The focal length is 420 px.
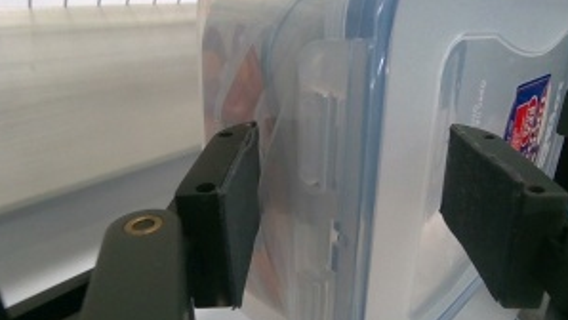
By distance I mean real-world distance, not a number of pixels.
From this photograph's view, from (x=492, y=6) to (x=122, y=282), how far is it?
0.14m

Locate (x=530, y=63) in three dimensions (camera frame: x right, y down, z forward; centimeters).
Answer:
(11.2, -4.4, 17.7)

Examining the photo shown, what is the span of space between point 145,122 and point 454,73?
25.6 centimetres

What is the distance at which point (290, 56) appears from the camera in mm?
111

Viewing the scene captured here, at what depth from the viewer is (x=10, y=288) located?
0.24 meters

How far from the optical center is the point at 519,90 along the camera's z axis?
6.93 inches

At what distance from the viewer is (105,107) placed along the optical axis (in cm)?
32.0

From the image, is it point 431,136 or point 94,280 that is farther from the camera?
point 431,136

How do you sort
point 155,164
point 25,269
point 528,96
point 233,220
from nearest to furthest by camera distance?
point 233,220 < point 528,96 < point 25,269 < point 155,164

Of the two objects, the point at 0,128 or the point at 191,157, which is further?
the point at 191,157

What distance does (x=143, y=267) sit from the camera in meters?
0.07

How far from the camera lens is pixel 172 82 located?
361 millimetres

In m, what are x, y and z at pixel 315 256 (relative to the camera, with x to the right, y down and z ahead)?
(0.009, 0.027, 0.116)

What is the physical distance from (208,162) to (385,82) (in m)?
0.04

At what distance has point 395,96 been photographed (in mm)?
99

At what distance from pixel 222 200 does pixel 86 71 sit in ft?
0.96

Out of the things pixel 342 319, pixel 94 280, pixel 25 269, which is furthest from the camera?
pixel 25 269

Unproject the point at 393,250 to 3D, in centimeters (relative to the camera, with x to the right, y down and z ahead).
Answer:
(3.5, 2.9, 13.0)

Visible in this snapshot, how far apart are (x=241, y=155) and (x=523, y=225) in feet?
0.20

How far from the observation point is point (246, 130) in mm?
114

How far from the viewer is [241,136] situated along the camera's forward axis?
10.8cm

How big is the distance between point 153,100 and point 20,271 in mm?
153
